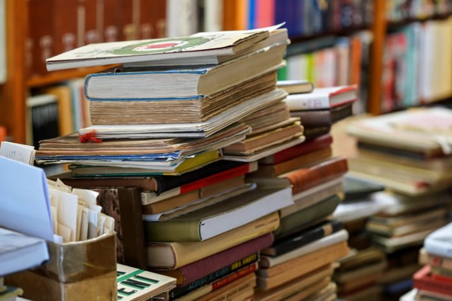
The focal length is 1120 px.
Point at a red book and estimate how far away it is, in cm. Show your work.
Position in the image: (221, 261)
Opposite edges: (156, 272), (272, 240)
Size in the image = √((272 - 156)² + (272 - 240)²) = 120 px
Actual size ≈ 16.5 cm
Distance = focal length × actual size / size in the image = 1120 × 16.5 / 120 = 154.0 cm
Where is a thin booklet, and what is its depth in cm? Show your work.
Position in the image: (159, 49)
Opposite edges: (46, 62), (282, 23)
Size in the image = √((282 - 46)² + (62 - 23)²) = 239 px
Actual size ≈ 31.9 cm
Distance = focal length × actual size / size in the image = 1120 × 31.9 / 239 = 149.5 cm
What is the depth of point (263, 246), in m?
1.624
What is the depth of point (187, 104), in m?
1.474
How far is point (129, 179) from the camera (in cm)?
148.8
